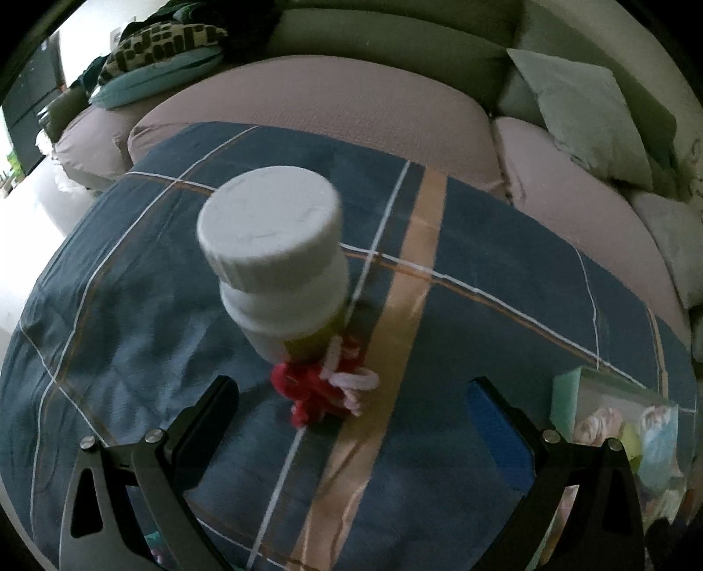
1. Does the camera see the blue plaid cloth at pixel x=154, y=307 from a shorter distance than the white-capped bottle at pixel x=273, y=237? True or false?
False.
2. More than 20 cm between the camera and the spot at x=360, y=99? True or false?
True.
